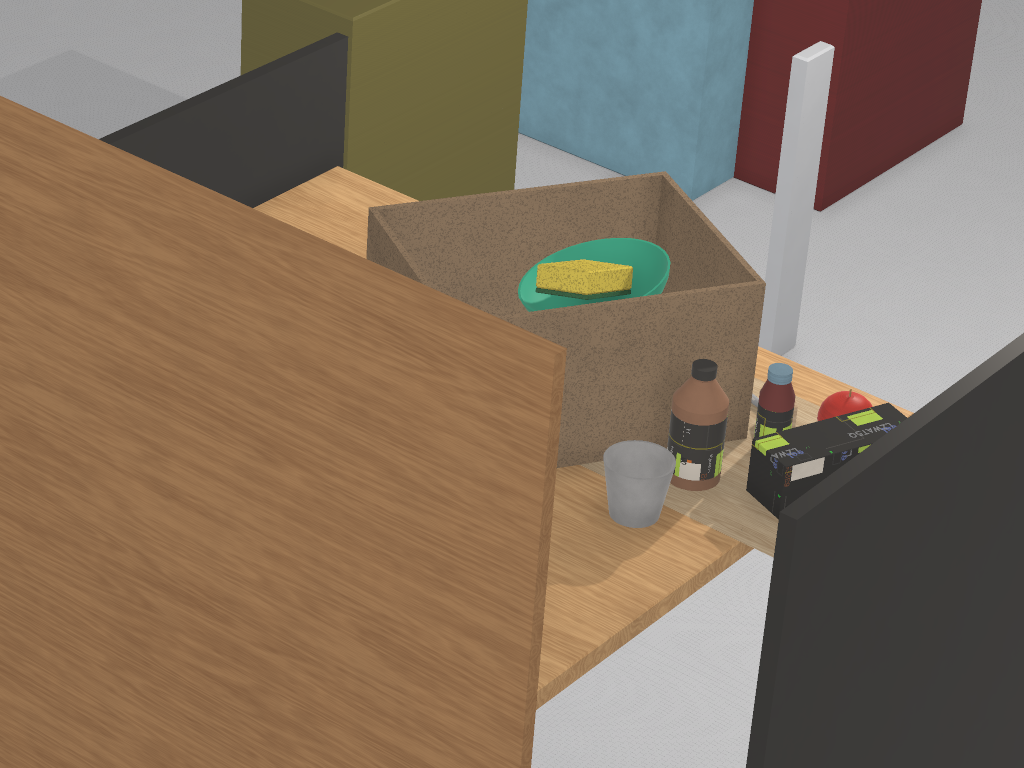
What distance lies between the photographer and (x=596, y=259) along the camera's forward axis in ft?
12.321

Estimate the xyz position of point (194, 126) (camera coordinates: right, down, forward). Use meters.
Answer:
(-0.420, -0.340, 3.948)

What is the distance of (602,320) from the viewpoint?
351.0 centimetres

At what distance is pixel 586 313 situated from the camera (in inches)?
137.66

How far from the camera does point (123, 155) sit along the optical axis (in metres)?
3.273

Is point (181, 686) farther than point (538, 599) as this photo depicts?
Yes

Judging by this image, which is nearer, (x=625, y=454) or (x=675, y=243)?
(x=625, y=454)

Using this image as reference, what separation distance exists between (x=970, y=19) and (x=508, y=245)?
2527 millimetres

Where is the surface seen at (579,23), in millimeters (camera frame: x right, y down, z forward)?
(132, -704, 5827)

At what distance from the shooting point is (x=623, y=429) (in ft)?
11.831

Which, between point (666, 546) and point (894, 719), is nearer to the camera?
point (894, 719)

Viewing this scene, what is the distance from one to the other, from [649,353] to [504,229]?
0.302 metres

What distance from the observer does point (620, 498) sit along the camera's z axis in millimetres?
3478

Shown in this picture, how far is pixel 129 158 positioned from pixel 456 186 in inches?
81.15

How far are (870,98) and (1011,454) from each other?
104.94 inches

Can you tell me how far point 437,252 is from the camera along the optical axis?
3.733 meters

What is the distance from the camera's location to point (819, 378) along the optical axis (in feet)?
12.538

